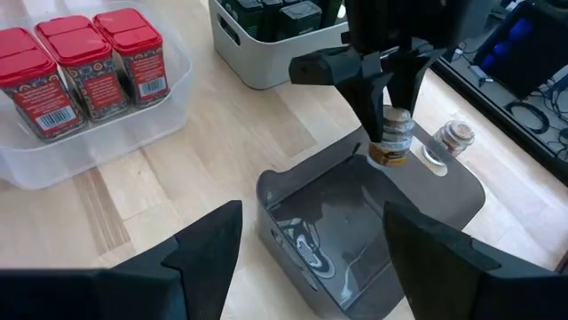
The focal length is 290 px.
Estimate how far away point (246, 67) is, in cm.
37.5
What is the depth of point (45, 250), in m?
0.248
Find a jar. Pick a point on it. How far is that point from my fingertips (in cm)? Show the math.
Where the fingertips would meet: pixel (314, 211), depth ≈ 10.9 cm
Jar: pixel (32, 85), depth ≈ 24.5 cm
Forward = object depth - fingertip depth = 24.5 - 10.9 = 13.6 cm
Right of the fingertips ≈ -23.0 cm
Down from the fingertips ≈ -8.4 cm
Distance = sqrt(forward^2 + right^2 + down^2) = sqrt(13.6^2 + (-23.0)^2 + (-8.4)^2) = 28.0 cm
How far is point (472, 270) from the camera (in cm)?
6.1
